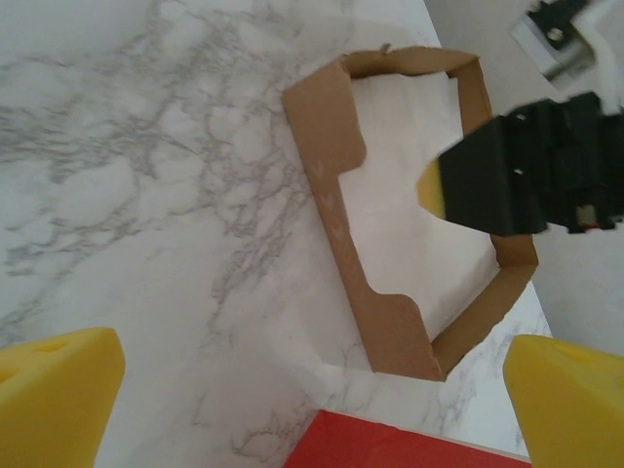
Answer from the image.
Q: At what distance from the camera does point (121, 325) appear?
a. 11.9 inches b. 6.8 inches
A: b
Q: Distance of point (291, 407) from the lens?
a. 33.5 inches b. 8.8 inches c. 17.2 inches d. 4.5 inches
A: b
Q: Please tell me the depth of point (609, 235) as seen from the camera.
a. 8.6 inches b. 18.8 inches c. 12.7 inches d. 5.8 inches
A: b
